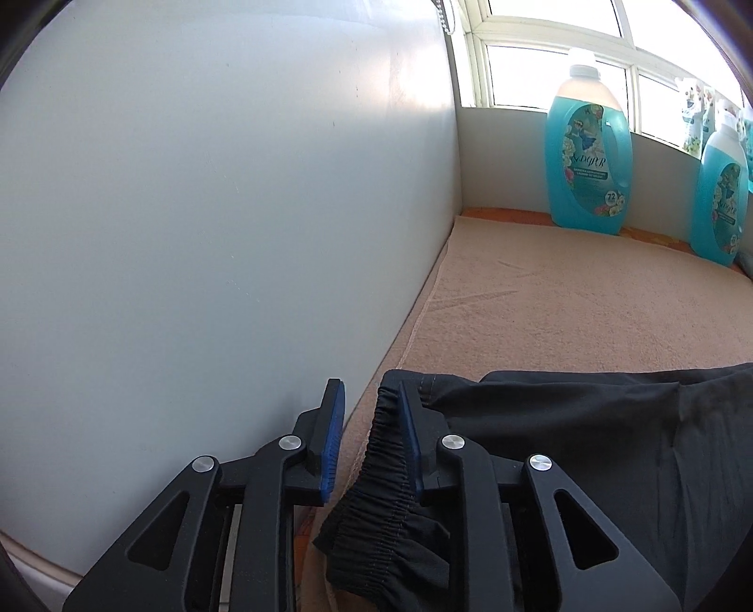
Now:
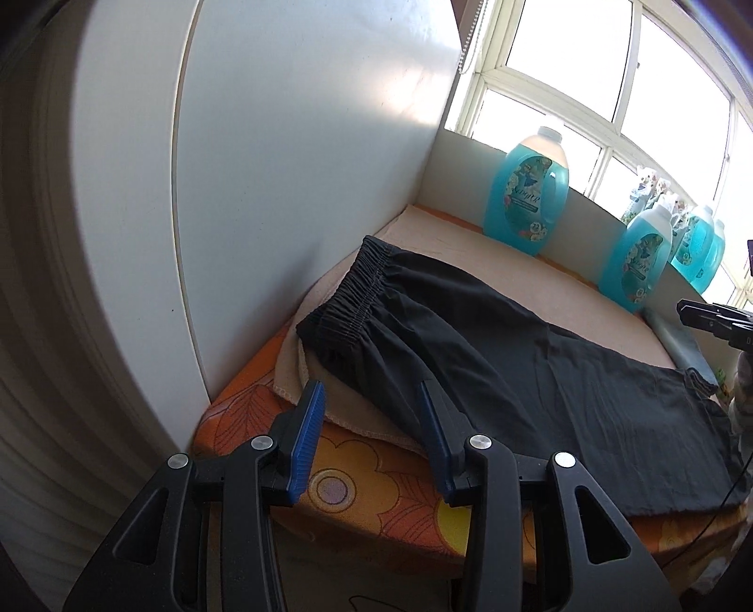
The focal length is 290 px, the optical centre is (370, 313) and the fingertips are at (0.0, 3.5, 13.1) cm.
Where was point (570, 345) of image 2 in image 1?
[699, 399]
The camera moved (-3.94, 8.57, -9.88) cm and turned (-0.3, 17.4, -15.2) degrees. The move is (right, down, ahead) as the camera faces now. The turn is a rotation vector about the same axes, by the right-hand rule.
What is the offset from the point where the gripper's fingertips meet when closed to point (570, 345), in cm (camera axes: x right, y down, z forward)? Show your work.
Same point in image 1: (699, 399)
Lens distortion: too large to triangulate
Depth ≈ 26.6 cm
Right of the camera ≈ 22.2 cm
Down from the camera ≈ 3.6 cm
Offset = (right, down, depth) - fingertips = (22.2, 3.6, 26.6) - (0.0, 3.5, 13.1) = (22.2, 0.1, 13.5) cm
Is that point where the fingertips would close? no
